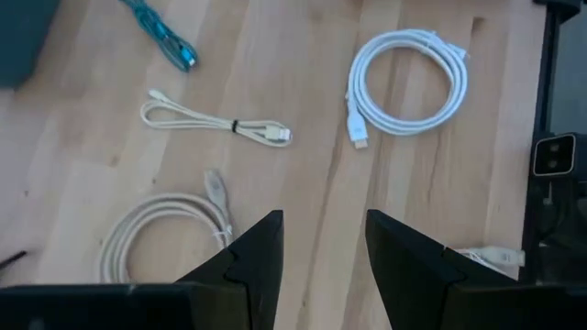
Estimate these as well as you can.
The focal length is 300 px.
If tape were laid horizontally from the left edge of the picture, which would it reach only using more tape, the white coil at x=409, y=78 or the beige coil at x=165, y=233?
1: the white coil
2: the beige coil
1
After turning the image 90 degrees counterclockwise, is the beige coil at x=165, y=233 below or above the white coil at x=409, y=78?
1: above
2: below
2
